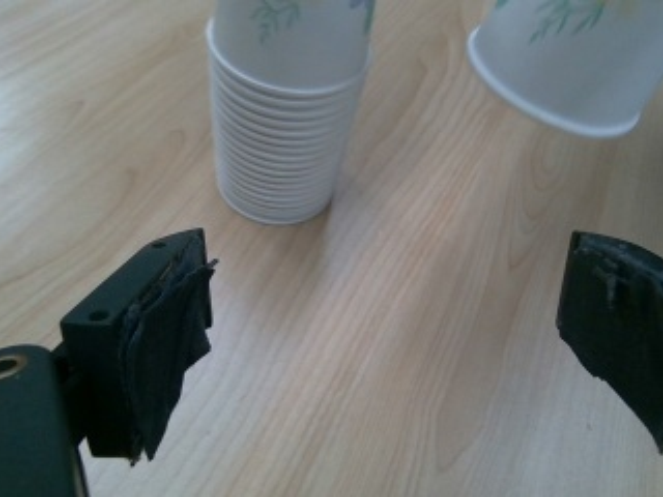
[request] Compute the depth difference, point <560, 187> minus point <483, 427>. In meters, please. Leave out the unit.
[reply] 0.100
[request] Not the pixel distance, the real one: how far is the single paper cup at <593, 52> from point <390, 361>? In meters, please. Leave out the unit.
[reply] 0.158
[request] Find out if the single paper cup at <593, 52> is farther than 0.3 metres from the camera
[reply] no
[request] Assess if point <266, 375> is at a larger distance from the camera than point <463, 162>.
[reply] no
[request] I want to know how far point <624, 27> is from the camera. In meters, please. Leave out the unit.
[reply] 0.130
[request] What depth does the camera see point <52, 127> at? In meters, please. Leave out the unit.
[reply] 0.271
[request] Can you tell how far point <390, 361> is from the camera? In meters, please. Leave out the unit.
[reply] 0.228
